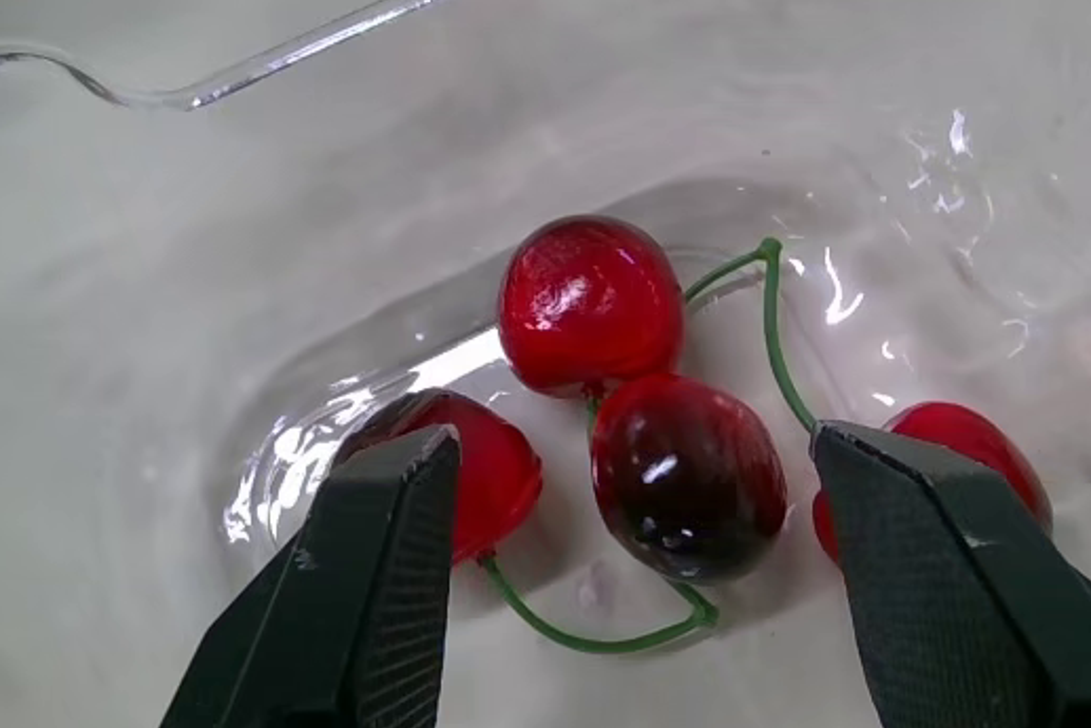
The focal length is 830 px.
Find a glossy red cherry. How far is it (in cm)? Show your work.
Location: (686, 471)
Edge pixels: (679, 376), (699, 580)
Size in the image = √((699 - 679)² + (580 - 376)²) = 205 px
Actual size ≈ 3.0 cm
Depth = focal length × actual size / size in the image = 830 × 3.0 / 205 = 12.1 cm
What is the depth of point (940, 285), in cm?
14.5
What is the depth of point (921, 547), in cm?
7.5
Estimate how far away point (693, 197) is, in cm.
15.5
